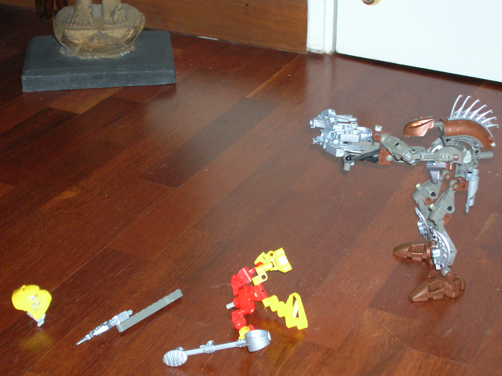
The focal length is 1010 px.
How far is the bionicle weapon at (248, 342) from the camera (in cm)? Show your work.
Edge pixels: (163, 362), (270, 336)
True span ≈ 10.6 cm
Apparent span = √((270 - 163)² + (362 - 336)²) = 110 px
Distance from the camera = focal length · true span / apparent span = 1010 · 10.6 / 110 = 97.3 cm
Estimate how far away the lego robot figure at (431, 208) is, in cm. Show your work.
Edge pixels: (458, 96), (457, 296)
True span ≈ 21.1 cm
Apparent span = √((458 - 457)² + (296 - 96)²) = 200 px
Distance from the camera = focal length · true span / apparent span = 1010 · 21.1 / 200 = 106.6 cm
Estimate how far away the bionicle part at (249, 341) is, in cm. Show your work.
Edge pixels: (163, 361), (270, 336)
True span ≈ 10.6 cm
Apparent span = √((270 - 163)² + (361 - 336)²) = 110 px
Distance from the camera = focal length · true span / apparent span = 1010 · 10.6 / 110 = 97.3 cm
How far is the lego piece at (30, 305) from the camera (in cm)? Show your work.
Edge pixels: (13, 291), (45, 316)
True span ≈ 4.0 cm
Apparent span = √((45 - 13)² + (316 - 291)²) = 41 px
Distance from the camera = focal length · true span / apparent span = 1010 · 4.0 / 41 = 98.5 cm
